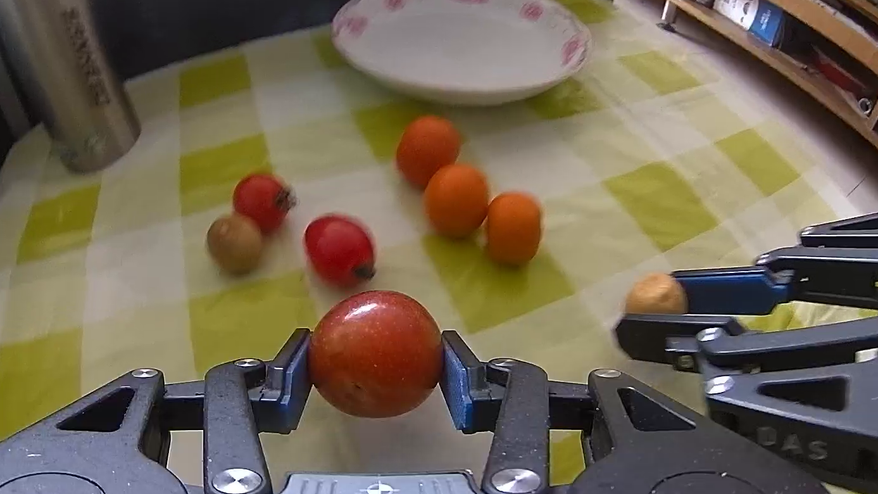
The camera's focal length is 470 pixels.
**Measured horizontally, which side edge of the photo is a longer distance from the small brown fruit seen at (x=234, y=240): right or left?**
right

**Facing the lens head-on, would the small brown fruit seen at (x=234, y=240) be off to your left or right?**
right

